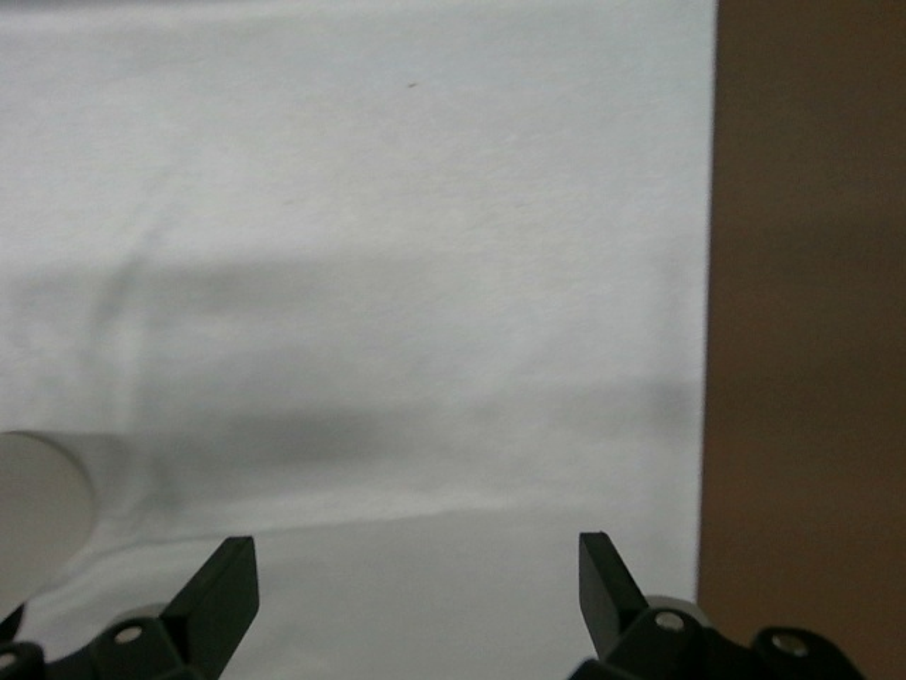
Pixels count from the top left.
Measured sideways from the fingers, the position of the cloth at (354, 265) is 0.045 m left.
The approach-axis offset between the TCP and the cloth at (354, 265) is 0.156 m.
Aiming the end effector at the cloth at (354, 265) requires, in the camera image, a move up.
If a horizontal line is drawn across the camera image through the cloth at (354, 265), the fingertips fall below it.
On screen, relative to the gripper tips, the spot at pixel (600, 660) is lower.
